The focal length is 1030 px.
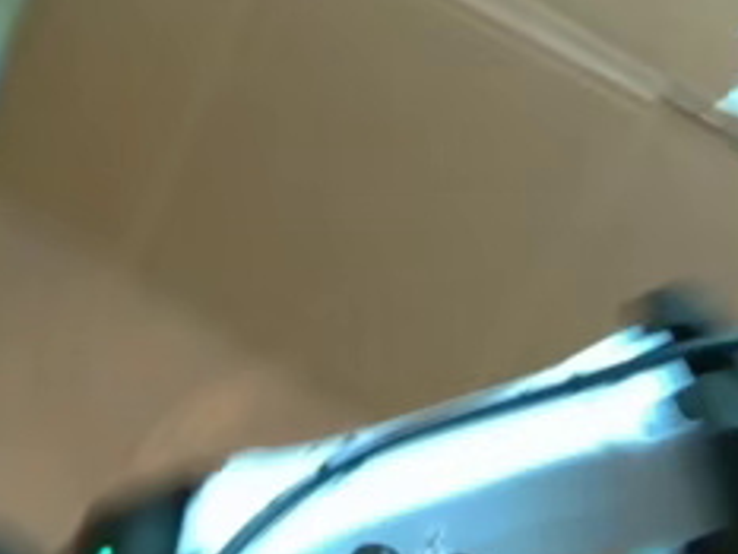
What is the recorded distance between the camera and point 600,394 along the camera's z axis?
361 mm

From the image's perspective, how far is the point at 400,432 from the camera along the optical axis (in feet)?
1.25

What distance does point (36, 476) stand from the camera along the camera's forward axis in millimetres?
787

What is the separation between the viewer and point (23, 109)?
104.1cm

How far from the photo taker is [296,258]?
3.347ft

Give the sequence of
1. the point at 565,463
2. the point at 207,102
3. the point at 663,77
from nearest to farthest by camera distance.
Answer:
the point at 565,463 < the point at 663,77 < the point at 207,102

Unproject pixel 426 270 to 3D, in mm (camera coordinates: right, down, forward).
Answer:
(56, -7, 993)

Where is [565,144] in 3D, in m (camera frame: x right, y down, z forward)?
(0.178, -0.120, 0.920)

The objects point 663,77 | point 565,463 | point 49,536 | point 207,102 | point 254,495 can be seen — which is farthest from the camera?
point 207,102

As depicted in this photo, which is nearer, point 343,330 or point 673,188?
point 673,188

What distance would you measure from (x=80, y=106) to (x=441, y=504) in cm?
77.7

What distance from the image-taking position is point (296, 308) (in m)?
1.04

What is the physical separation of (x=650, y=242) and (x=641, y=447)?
62.3 centimetres

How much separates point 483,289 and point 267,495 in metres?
0.63

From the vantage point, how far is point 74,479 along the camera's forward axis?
0.80 meters

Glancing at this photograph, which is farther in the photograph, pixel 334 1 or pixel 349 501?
pixel 334 1

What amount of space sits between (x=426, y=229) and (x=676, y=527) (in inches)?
25.25

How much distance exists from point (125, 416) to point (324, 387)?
0.23 meters

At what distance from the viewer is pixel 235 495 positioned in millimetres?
380

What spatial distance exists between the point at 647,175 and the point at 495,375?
0.809 ft

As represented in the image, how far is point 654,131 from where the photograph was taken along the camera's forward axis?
899mm

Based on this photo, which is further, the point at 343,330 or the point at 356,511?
the point at 343,330

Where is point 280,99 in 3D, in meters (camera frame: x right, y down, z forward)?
(-0.082, -0.167, 0.969)
